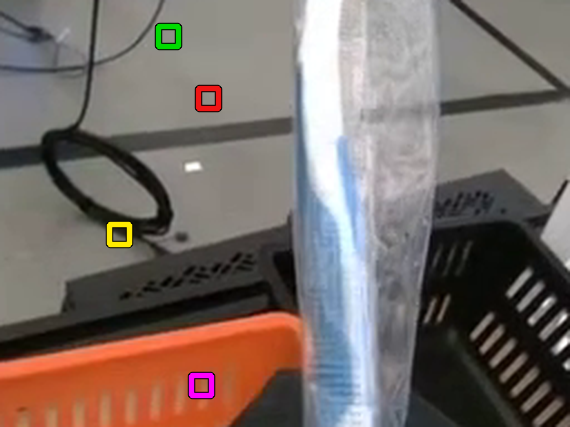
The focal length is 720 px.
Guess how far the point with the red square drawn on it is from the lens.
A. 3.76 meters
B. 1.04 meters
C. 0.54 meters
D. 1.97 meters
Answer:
D.
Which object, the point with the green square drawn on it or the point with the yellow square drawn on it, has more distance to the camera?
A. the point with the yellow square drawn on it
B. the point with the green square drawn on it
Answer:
B.
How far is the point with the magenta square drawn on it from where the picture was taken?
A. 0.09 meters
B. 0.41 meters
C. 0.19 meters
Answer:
C.
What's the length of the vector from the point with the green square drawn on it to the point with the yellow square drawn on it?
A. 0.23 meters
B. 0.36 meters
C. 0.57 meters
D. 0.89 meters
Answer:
D.
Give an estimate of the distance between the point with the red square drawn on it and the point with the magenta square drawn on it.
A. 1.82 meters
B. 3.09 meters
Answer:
A.
